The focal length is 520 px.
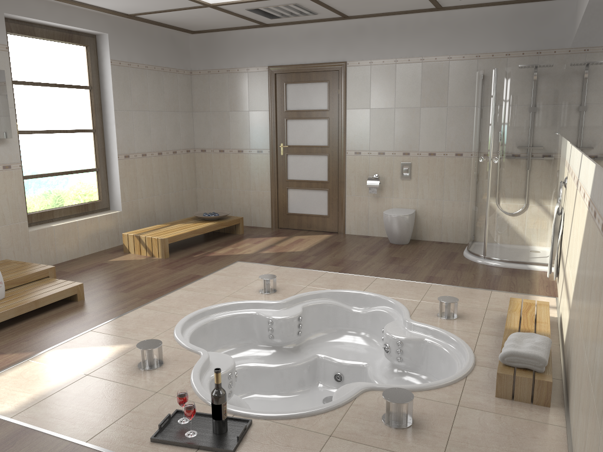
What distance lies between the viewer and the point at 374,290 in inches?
176

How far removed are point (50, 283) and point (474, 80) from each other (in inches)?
186

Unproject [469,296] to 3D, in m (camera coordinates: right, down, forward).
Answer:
(1.37, 0.58, 4.28)

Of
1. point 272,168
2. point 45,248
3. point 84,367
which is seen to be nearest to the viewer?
point 84,367

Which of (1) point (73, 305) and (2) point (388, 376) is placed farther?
(1) point (73, 305)

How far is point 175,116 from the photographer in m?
7.00

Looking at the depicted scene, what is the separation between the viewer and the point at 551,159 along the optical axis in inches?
189

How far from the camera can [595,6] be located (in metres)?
1.84

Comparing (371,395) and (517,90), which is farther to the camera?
(517,90)

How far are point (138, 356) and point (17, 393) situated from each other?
679 millimetres

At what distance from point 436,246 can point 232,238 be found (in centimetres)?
249

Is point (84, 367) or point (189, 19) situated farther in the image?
point (189, 19)

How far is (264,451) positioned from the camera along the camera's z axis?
7.52 feet

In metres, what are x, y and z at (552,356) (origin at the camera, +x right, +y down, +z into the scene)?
(1.53, 0.80, 3.19)

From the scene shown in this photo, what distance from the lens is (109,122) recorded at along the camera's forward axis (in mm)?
6054

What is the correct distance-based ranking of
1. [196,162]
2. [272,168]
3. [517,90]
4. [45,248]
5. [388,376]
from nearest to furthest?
[388,376] < [517,90] < [45,248] < [272,168] < [196,162]

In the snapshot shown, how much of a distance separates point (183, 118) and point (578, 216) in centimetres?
548

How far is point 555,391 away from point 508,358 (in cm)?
32

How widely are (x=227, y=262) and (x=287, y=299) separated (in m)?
1.41

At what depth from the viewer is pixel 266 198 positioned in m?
7.11

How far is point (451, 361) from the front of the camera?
3.35 m

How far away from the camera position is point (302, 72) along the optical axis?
6585mm

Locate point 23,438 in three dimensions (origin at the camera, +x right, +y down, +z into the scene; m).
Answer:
(-1.28, 0.98, 2.40)
